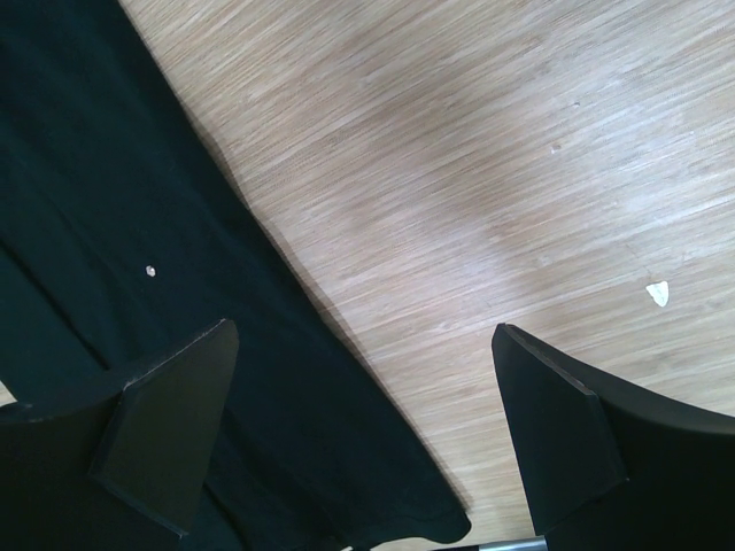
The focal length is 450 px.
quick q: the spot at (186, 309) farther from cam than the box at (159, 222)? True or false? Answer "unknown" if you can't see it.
unknown

